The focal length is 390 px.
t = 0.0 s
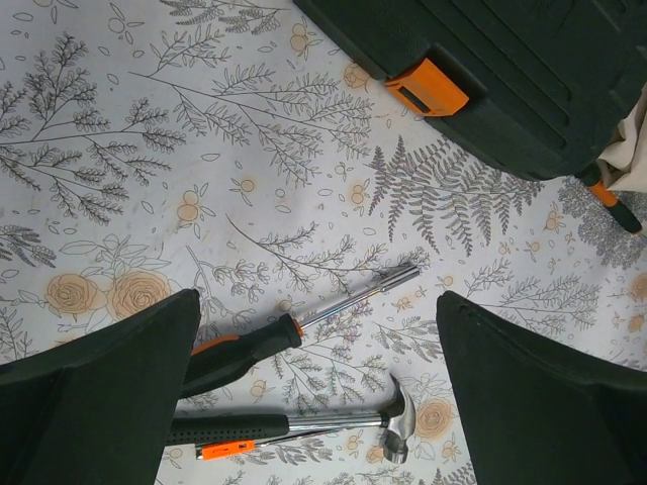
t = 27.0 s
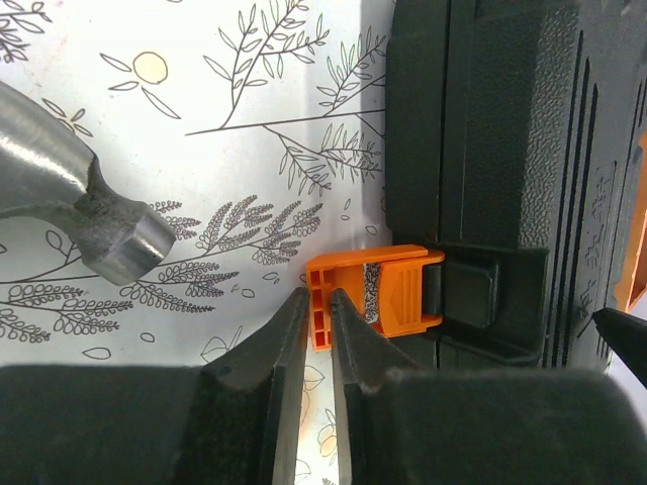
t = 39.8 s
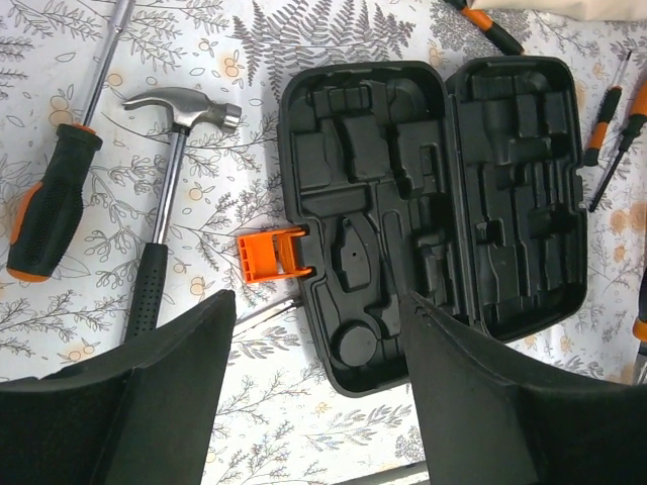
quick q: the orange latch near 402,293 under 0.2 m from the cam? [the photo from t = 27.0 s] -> yes
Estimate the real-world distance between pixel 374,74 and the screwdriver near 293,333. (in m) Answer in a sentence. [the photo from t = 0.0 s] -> The vector from pixel 374,74 to the screwdriver near 293,333 has a length of 0.179 m.
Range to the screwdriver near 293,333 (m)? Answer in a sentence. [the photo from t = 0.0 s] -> By my estimate, the screwdriver near 293,333 is 0.266 m from the camera.
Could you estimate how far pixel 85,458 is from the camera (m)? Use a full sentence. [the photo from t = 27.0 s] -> The distance from the camera to pixel 85,458 comes out to 0.029 m.
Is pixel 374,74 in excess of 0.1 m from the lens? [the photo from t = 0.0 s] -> yes
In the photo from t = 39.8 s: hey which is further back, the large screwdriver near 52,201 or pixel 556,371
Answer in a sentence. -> Measured from the camera, the farther of the large screwdriver near 52,201 and pixel 556,371 is the large screwdriver near 52,201.
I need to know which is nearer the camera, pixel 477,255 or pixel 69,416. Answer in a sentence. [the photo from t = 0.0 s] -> Weighing pixel 477,255 against pixel 69,416 for camera distance, the nearer is pixel 69,416.
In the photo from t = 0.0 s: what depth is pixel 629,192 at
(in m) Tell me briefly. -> The depth of pixel 629,192 is 0.355 m.
